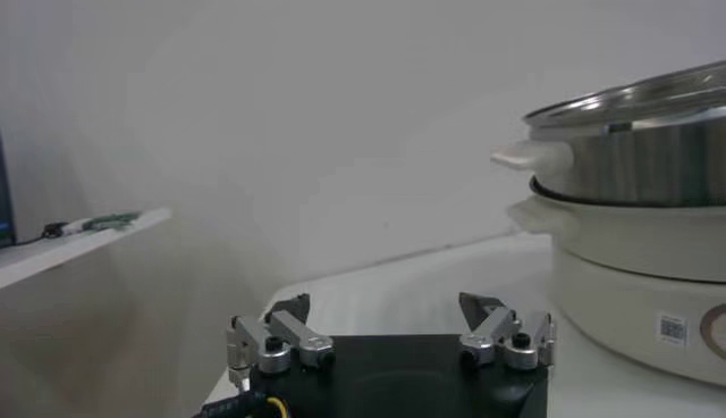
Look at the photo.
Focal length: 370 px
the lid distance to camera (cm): 43.6
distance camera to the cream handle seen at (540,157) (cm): 31.1
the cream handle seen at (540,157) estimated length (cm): 7.7
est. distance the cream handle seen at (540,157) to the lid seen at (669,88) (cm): 26.7
